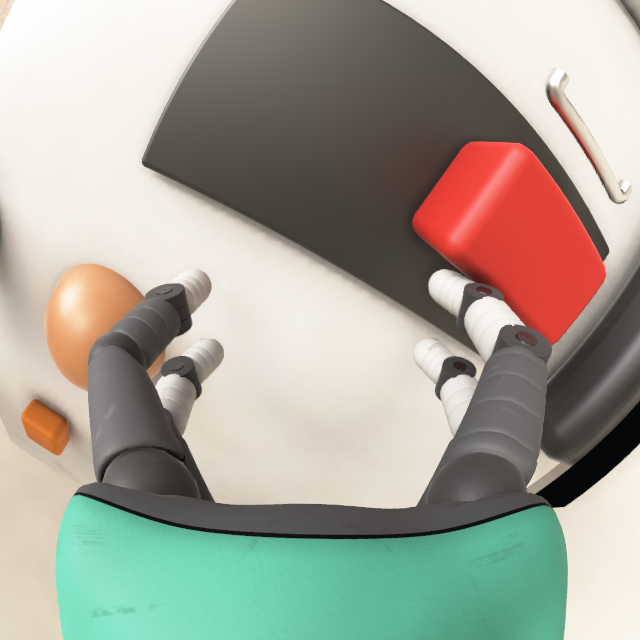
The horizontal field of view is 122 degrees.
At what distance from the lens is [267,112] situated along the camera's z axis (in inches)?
4.57

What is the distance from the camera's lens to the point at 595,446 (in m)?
0.176

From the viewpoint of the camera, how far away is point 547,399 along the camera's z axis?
211 mm

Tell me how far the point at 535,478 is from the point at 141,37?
2.272 feet

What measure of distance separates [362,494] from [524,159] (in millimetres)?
364

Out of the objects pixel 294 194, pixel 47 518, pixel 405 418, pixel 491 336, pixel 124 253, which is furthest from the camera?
pixel 47 518

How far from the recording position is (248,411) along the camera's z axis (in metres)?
0.233

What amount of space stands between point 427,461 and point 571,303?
23.9 cm

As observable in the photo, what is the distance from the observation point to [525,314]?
0.117 m

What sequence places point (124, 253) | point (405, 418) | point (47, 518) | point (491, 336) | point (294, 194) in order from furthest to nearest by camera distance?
point (47, 518) → point (405, 418) → point (124, 253) → point (294, 194) → point (491, 336)

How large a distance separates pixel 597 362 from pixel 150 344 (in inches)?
12.01

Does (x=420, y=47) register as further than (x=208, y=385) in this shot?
No

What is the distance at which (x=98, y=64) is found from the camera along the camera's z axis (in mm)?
94

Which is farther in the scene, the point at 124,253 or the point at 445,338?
the point at 445,338

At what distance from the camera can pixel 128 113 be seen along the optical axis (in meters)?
0.116

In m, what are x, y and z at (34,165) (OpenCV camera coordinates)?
(-0.196, -0.106, 0.118)

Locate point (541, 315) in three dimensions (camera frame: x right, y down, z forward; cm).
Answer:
(10.7, -0.2, 11.7)

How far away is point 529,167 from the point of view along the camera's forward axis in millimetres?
83

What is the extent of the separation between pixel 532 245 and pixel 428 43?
111 millimetres

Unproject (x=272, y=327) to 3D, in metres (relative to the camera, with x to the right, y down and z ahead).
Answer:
(-0.031, 0.005, 0.192)

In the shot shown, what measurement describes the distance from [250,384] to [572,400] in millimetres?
271

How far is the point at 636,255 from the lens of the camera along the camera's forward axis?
0.165 m
